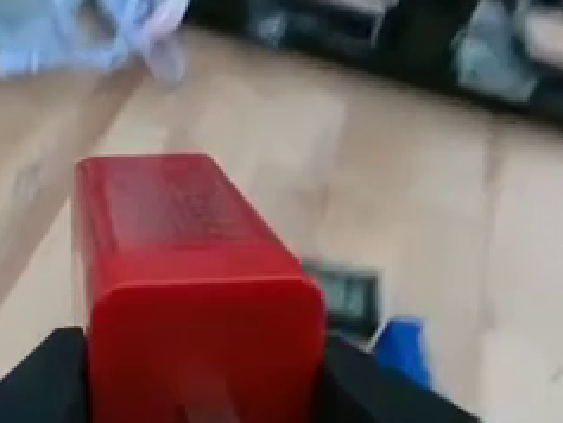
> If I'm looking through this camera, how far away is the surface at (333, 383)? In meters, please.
Estimated at 0.090 meters.
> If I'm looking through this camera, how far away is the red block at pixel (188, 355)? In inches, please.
Estimated at 3.4 inches.
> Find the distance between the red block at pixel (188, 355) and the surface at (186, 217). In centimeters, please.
About 2.4 centimeters, straight-line.
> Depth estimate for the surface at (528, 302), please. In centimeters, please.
It's about 45.7 centimeters away.
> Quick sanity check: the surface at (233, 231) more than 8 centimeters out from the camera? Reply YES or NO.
YES
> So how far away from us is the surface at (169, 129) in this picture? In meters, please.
It's 0.489 meters away.
